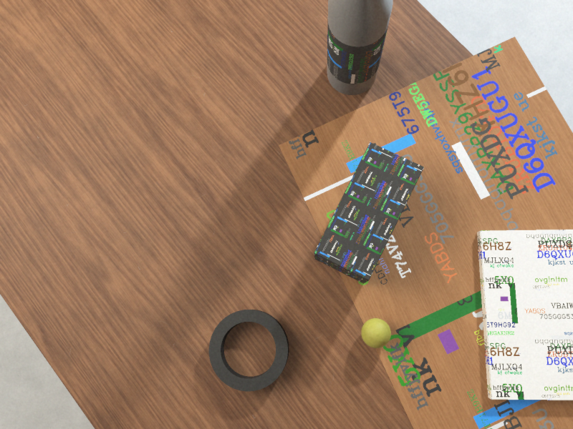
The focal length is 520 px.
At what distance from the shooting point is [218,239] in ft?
2.523

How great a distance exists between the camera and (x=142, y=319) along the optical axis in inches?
29.76

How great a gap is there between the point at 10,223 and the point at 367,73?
1.888 feet

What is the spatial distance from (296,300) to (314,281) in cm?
3.7

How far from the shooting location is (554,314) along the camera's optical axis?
70.4 centimetres

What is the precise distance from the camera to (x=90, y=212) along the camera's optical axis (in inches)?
31.10

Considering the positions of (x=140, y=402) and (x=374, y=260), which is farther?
(x=140, y=402)

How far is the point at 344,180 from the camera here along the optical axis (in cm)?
77.1

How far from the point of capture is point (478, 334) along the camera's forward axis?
0.720 m

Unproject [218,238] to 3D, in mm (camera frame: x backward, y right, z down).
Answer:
(-769, -100, 35)

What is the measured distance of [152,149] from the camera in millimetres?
801

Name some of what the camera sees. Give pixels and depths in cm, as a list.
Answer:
- box [367, 213]: 67.0 cm
- ball [376, 333]: 69.1 cm

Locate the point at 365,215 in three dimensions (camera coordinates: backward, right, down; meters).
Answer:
(-0.670, 0.101, 0.001)

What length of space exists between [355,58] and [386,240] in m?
0.238

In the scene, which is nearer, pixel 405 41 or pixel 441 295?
pixel 441 295

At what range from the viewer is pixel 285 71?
808 mm

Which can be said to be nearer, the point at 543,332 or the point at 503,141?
the point at 543,332

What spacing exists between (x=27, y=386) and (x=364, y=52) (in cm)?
136.1
